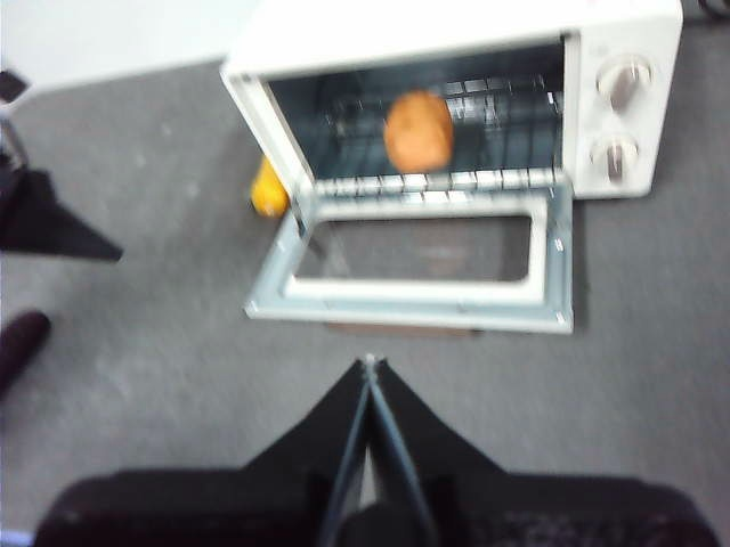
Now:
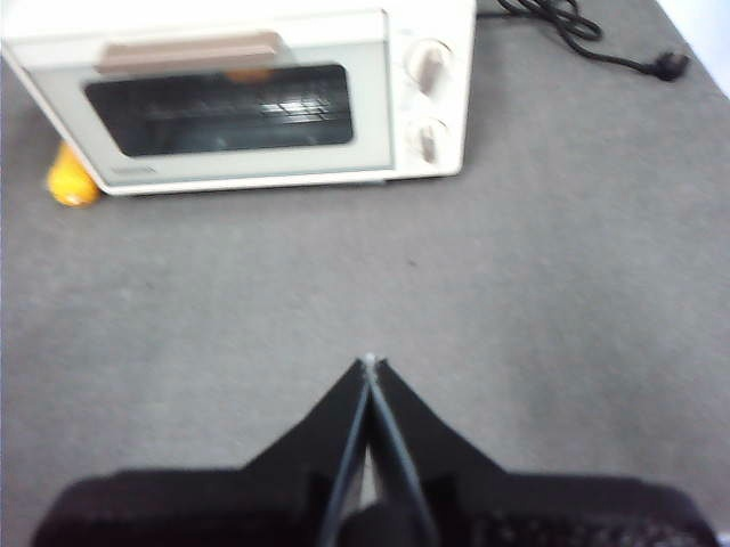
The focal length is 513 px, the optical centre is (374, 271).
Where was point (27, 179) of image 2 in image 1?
[232, 190]
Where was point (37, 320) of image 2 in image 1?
[235, 313]
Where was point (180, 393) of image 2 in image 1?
hidden
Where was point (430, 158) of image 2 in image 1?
[616, 179]
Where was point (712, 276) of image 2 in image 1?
out of view
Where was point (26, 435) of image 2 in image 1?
[221, 412]
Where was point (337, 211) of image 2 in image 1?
[506, 229]
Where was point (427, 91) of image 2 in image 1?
[618, 110]
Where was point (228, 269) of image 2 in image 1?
[397, 280]
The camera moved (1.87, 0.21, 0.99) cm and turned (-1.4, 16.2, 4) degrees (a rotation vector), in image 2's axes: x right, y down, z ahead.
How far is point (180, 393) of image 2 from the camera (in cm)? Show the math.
Match in image 1: hidden, so can't triangulate
Depth by eye ≈ 42.3 cm
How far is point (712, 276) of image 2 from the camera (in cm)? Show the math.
Match in image 1: out of view, so can't triangulate
Depth by eye ≈ 45.9 cm
